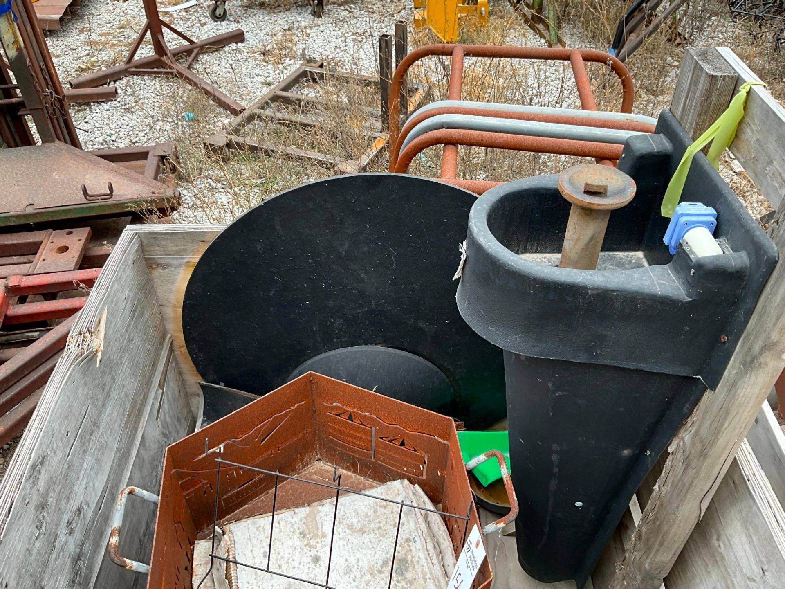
> The green plastic object at (482, 447) — how wide is it in reality, in cm?
14
> How long is the rusty steel plate at (597, 186) in reality, in cm?
13
> The blue electrical connector at (688, 222) less wide than 20cm? Answer yes or no.
Yes.
> Would you say the blue electrical connector at (688, 222) or the green plastic object at (482, 447) is farther from the camera?
green plastic object
